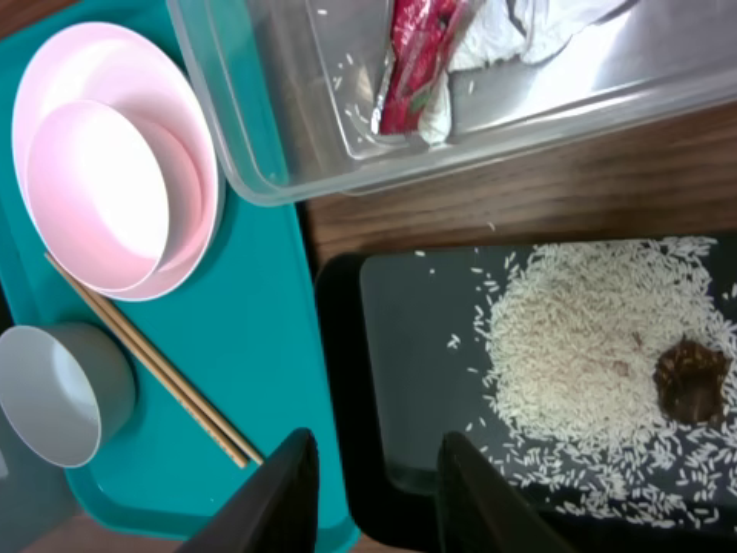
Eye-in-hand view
### Which lies at the greater depth: the spot at pixel x=576, y=211 or the spot at pixel x=28, y=158?
The spot at pixel x=28, y=158

### Say the depth of the spot at pixel x=209, y=506. (in inches) Round it.
Around 16in

### Less than 20in between the lens and the spot at pixel x=281, y=275? Yes or no?
Yes

### Which sits in front relative to the camera, the spot at pixel x=223, y=363 or the spot at pixel x=532, y=205?
The spot at pixel x=532, y=205

